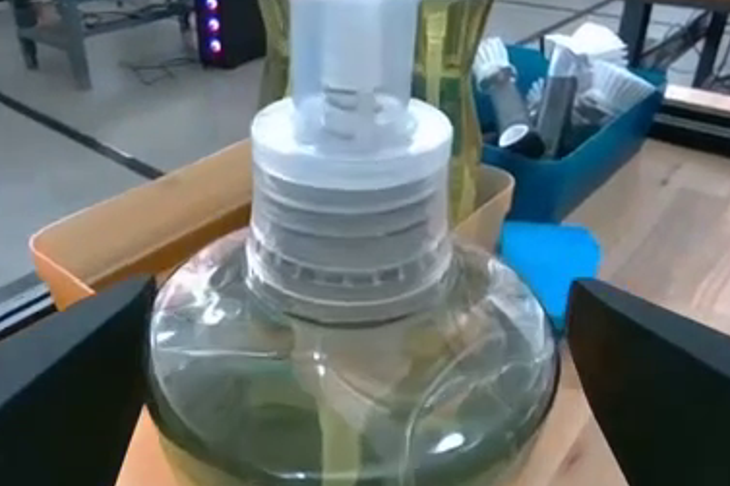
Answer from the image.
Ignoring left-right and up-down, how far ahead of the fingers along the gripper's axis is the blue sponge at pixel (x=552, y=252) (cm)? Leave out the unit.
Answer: 29.4
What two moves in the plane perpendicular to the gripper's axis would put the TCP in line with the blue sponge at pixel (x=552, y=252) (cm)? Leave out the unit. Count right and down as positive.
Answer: (+14.9, +12.4)
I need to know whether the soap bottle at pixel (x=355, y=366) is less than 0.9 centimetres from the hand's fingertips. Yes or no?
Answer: no
